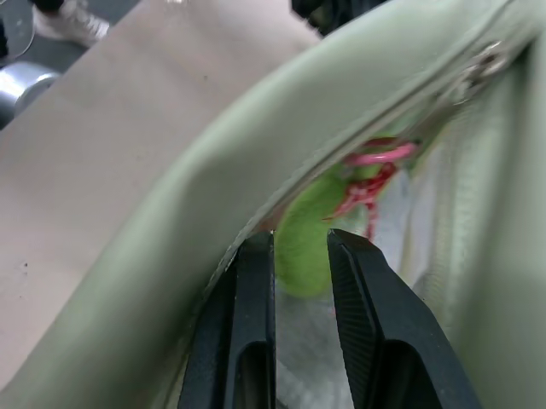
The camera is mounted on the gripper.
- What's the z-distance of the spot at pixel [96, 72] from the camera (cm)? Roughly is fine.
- 22 centimeters.
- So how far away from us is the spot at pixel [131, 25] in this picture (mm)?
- 239 millimeters.
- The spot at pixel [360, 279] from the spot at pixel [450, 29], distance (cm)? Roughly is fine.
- 6 centimeters.
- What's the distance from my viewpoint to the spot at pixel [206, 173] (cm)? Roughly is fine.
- 7 centimeters.
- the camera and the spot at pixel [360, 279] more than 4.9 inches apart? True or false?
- False.
